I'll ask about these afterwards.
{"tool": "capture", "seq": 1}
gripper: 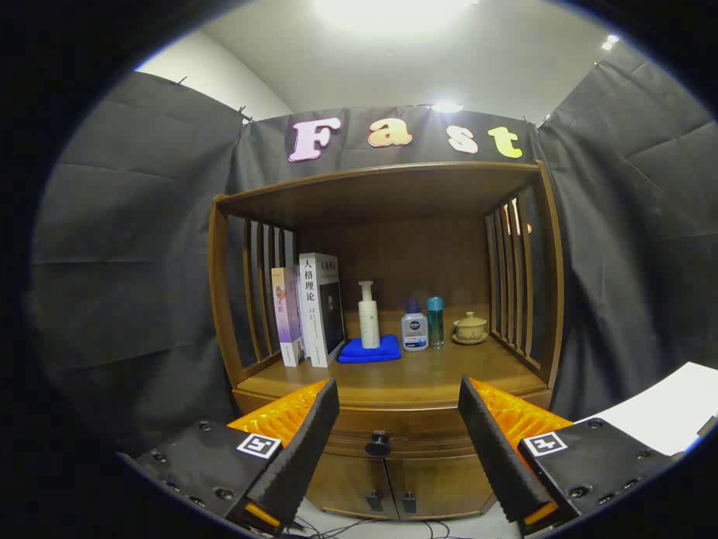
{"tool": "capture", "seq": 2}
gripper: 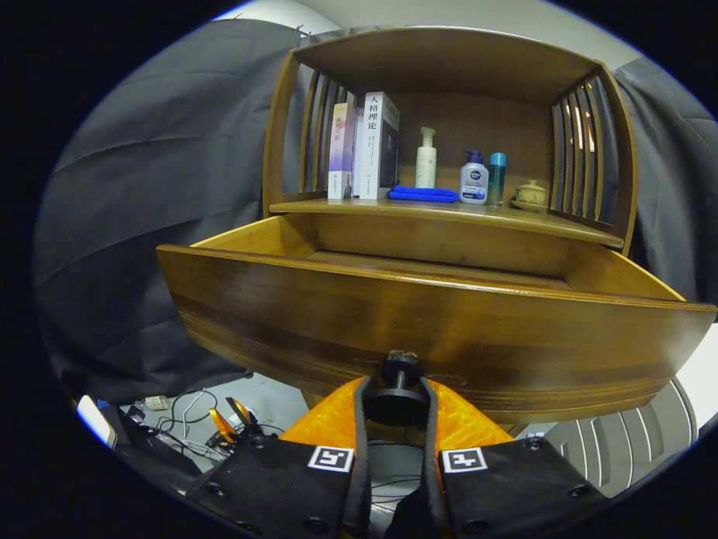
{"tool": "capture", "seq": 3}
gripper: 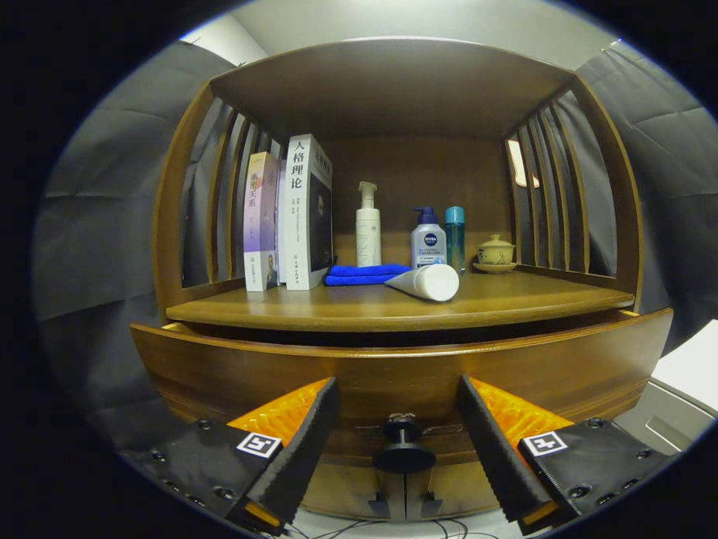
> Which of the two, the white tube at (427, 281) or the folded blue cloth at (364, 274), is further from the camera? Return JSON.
{"result": "folded blue cloth"}
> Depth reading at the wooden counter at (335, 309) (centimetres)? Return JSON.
{"result_cm": 22.6}
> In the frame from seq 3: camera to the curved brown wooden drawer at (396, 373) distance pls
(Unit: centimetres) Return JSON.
{"result_cm": 13.6}
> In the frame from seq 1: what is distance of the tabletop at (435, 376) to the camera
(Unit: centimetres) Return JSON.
{"result_cm": 35.2}
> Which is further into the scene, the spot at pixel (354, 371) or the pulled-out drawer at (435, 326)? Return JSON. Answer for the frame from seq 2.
{"result": "spot at pixel (354, 371)"}
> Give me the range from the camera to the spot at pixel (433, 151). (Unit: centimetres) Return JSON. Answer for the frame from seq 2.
{"result_cm": 48.6}
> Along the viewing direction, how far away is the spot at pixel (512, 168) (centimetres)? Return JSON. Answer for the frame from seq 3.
{"result_cm": 44.9}
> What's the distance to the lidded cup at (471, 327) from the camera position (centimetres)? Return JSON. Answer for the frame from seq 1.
{"result_cm": 50.6}
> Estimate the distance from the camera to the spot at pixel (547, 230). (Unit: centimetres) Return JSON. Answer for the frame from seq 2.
{"result_cm": 25.2}
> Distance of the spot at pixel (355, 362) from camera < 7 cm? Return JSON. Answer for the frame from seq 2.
{"result": false}
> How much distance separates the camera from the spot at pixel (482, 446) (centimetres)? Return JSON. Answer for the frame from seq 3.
{"result_cm": 7.5}
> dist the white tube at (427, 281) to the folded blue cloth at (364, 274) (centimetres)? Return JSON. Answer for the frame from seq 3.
{"result_cm": 16.3}
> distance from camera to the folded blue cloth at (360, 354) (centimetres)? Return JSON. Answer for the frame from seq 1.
{"result_cm": 46.8}
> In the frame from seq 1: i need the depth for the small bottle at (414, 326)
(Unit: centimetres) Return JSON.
{"result_cm": 50.9}
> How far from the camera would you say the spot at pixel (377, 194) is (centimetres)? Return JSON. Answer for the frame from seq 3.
{"result_cm": 53.4}
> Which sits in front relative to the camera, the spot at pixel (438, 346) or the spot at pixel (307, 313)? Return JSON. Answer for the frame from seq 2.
{"result": "spot at pixel (438, 346)"}
